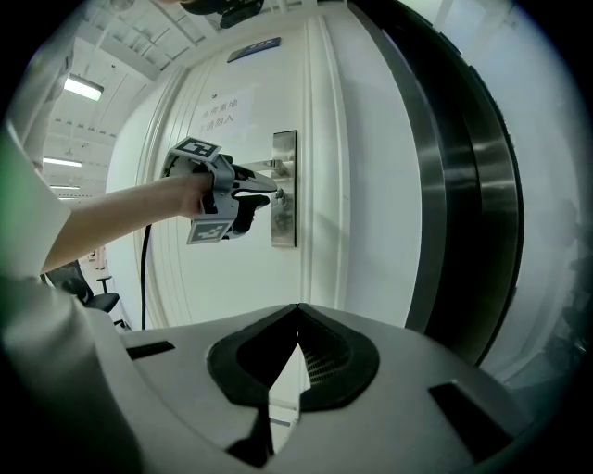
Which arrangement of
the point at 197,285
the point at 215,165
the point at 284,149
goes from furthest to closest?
the point at 197,285
the point at 284,149
the point at 215,165

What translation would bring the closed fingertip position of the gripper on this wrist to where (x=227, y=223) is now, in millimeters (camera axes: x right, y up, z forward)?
(-82, 69, 59)

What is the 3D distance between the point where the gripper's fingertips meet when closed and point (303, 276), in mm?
235

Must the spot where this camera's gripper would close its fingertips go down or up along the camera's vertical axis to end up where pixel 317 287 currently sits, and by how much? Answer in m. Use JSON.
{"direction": "down", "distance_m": 0.070}

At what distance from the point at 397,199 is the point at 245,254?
0.429 metres

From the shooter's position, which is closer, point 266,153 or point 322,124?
point 322,124

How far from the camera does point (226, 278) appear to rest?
16.61 inches

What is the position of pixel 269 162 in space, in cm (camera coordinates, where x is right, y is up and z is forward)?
(-6.6, 16.8, 29.4)

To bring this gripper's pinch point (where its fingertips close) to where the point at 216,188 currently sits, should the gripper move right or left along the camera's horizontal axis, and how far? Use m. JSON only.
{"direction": "left", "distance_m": 0.101}

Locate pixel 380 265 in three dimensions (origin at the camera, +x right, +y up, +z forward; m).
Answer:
(0.192, -0.068, 0.295)

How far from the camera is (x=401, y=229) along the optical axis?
27.9cm

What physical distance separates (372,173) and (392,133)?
0.132m

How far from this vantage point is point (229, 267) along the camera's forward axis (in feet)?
1.364

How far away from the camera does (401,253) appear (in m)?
0.282

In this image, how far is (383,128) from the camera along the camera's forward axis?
26.7 cm

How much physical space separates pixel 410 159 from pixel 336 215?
241 millimetres

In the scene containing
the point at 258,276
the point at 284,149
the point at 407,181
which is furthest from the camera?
the point at 258,276

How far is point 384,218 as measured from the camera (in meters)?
0.287

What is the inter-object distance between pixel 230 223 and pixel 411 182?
1.264 ft

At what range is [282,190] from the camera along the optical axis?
0.351 meters

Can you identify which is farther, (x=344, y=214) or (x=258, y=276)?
(x=258, y=276)

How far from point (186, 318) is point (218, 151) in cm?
75.1

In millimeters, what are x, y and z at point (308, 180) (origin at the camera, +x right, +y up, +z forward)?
(23, 131, 312)

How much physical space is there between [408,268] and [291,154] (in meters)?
0.413

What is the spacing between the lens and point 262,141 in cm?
36.4

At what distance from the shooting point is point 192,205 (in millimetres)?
150
